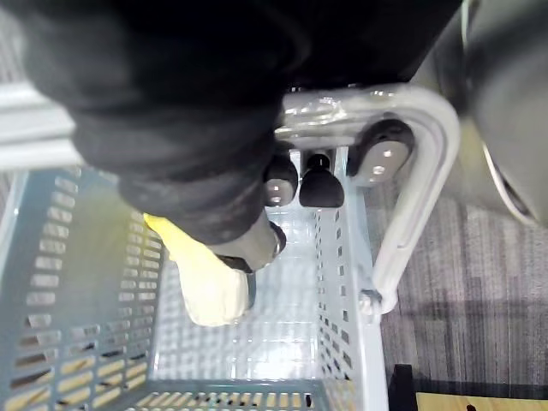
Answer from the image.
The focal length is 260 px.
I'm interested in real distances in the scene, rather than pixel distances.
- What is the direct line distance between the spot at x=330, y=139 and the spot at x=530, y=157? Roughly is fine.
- 8 in
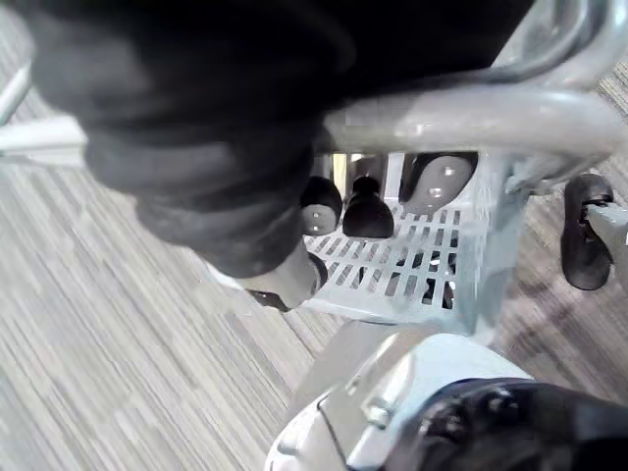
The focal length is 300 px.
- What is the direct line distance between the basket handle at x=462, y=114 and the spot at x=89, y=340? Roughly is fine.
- 39 in
